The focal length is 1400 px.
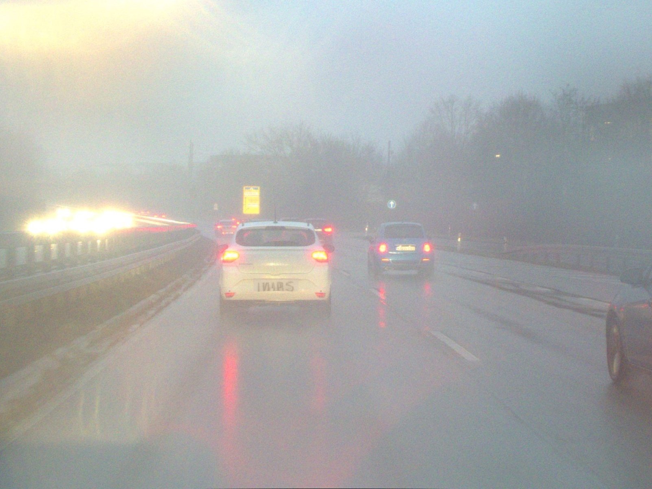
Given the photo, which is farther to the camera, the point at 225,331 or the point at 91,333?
the point at 225,331

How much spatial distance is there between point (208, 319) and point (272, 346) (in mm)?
1006

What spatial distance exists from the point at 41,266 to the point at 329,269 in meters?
4.19

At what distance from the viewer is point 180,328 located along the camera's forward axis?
20047mm

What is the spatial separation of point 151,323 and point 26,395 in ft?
27.0

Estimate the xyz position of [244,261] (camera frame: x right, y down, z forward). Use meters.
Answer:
(-1.18, 0.24, 20.24)

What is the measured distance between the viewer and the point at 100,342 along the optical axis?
16.9 m

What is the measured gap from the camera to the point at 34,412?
10876 millimetres

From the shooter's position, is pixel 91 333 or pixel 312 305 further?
pixel 312 305

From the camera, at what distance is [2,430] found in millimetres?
9902

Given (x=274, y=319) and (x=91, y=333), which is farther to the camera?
(x=274, y=319)

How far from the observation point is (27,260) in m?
17.5

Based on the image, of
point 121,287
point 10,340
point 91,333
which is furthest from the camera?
point 121,287

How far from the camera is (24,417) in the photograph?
10.7 metres

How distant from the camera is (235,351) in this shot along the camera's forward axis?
2017cm

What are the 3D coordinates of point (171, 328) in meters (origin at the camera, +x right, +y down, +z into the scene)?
(-2.23, 1.20, 20.15)

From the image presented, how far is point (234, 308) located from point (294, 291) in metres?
0.90

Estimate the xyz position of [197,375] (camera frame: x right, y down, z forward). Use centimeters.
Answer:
(-184, 186, 2005)

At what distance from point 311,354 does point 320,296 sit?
2.81 feet

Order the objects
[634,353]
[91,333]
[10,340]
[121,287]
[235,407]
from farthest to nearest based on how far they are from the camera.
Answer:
[121,287]
[235,407]
[91,333]
[10,340]
[634,353]

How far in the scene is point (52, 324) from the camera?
18.5 metres

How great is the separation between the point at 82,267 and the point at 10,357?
8.56m

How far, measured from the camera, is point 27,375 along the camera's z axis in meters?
13.0
